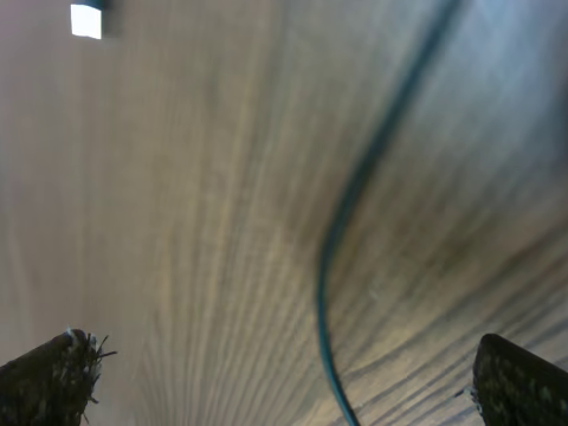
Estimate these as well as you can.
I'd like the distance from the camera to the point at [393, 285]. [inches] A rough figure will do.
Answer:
6in.
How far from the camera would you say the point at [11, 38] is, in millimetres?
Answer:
269mm.
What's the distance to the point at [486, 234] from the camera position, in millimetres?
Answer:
114mm.
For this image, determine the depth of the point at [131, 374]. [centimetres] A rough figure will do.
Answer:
34cm.
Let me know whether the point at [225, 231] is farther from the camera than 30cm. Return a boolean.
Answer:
False
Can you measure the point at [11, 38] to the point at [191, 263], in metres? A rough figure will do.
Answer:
0.21m.
